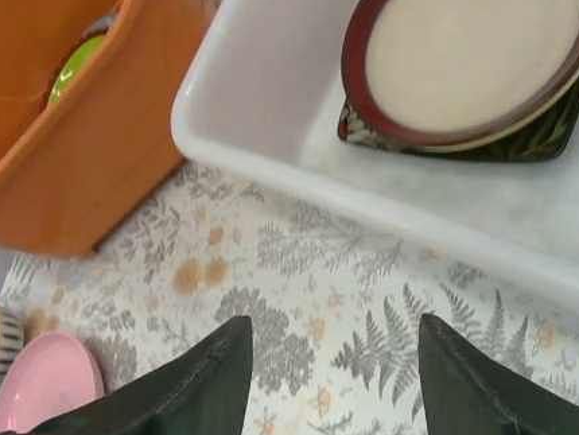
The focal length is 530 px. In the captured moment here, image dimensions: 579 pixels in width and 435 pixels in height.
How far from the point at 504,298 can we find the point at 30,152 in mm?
422

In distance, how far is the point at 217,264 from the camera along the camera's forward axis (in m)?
0.537

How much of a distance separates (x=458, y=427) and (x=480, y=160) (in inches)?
12.13

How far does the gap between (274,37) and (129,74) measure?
0.128 metres

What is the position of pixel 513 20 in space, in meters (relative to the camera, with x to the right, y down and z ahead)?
(0.160, -0.140, 0.374)

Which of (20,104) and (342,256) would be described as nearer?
(342,256)

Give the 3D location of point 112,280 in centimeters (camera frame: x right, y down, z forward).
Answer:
(-20.6, 7.5, 63.5)

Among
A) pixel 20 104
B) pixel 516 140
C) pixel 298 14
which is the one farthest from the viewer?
pixel 20 104

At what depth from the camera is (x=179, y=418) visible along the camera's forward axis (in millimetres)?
83

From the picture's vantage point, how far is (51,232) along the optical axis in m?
0.597

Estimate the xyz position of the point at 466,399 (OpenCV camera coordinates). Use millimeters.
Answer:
(31, 32, 87)

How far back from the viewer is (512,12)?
37.7 cm

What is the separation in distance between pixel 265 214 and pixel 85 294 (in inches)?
11.10

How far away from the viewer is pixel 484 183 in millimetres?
387

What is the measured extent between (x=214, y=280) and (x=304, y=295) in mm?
114

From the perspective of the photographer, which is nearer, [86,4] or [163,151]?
[163,151]

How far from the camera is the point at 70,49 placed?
72.4 centimetres

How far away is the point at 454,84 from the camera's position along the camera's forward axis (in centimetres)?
38.9

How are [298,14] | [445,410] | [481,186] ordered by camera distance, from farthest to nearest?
[298,14], [481,186], [445,410]

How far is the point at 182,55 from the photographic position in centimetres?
50.5

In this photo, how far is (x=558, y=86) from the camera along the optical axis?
33.0 centimetres

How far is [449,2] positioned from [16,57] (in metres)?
0.551
